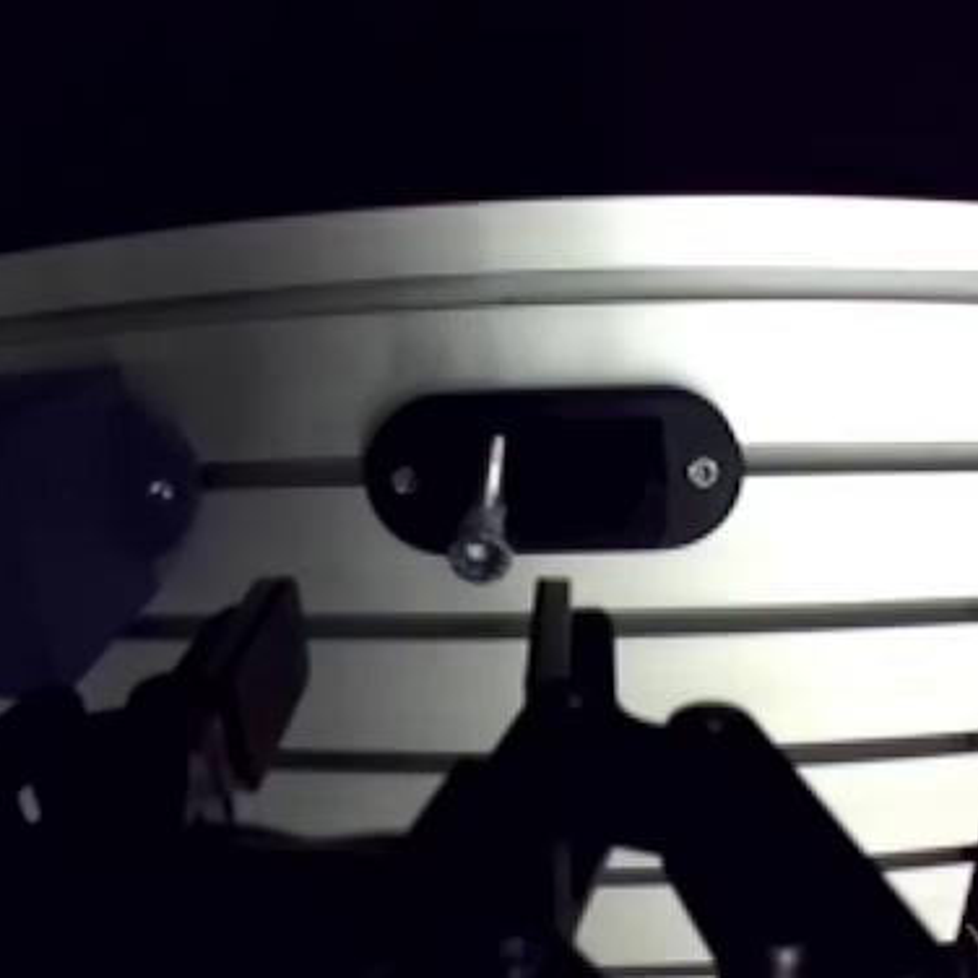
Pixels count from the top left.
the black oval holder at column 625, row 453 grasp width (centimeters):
4.3
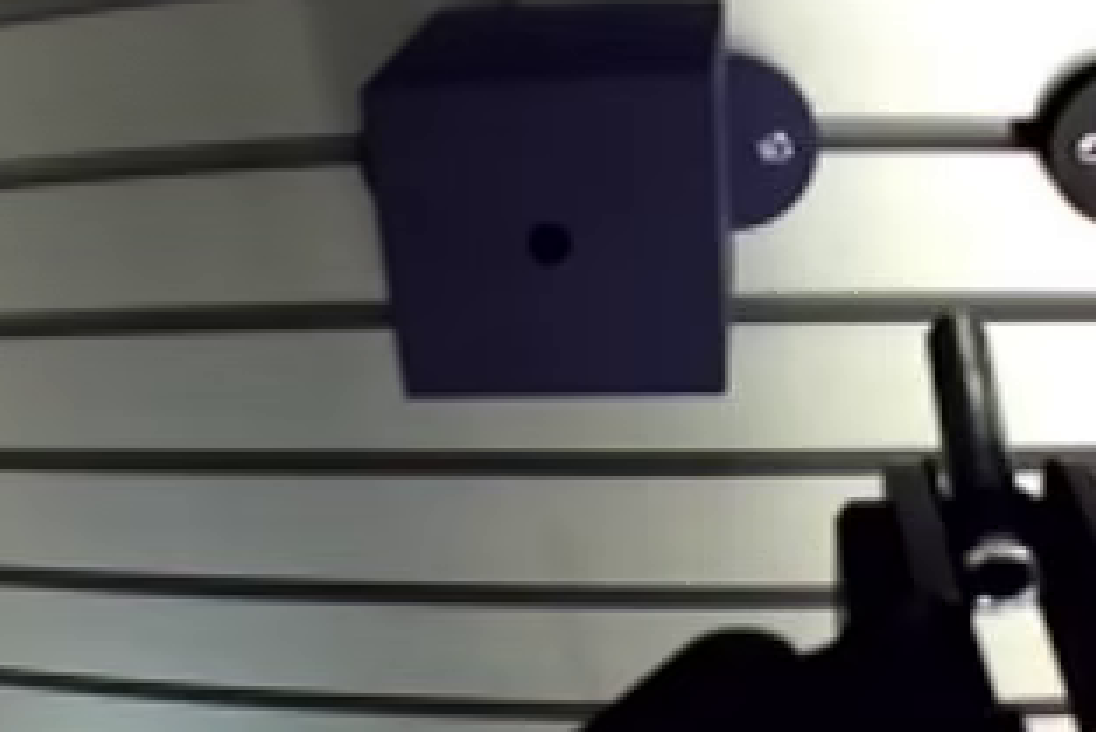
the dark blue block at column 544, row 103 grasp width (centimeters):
7.5
